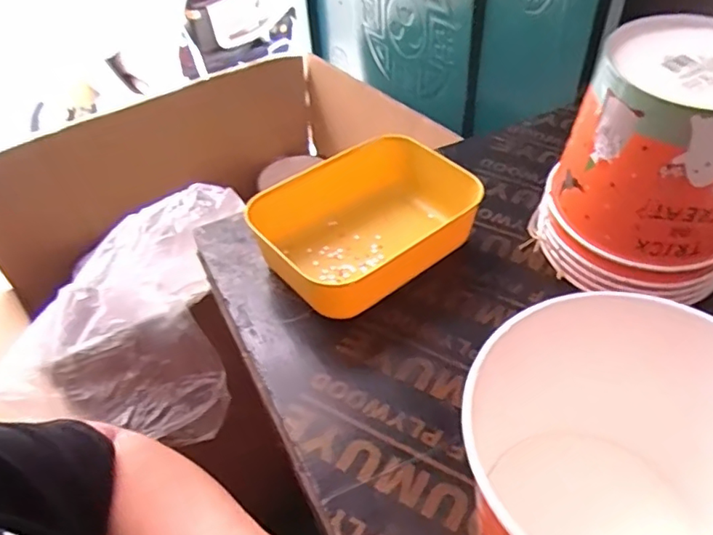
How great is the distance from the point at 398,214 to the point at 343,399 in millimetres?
214

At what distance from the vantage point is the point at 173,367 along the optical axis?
2.104 feet

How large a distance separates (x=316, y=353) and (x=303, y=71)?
0.865m

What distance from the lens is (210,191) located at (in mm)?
768

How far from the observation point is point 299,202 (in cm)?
53.6

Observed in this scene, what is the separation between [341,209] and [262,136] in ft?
2.507

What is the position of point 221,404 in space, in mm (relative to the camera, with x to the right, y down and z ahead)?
(-157, 161, 663)

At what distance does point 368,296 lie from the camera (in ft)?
1.505

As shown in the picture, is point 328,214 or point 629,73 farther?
point 328,214

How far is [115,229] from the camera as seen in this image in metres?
0.651

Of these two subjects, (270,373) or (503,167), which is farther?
(503,167)

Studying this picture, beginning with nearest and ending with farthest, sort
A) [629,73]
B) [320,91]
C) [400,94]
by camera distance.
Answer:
[629,73] < [400,94] < [320,91]

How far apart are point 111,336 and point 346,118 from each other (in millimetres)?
812

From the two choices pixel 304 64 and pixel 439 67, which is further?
pixel 304 64

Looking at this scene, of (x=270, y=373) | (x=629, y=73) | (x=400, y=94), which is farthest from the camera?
(x=400, y=94)

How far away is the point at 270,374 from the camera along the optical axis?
0.446 metres

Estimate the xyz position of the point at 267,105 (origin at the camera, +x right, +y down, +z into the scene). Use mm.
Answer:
(-185, -339, 1194)

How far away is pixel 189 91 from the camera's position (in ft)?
3.636

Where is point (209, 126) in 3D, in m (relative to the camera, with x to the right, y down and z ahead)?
(-0.303, -0.292, 1.191)

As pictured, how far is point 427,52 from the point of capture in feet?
3.111

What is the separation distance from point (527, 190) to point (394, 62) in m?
0.555

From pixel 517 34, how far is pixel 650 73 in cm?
44.4

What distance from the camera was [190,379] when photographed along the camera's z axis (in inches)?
25.39
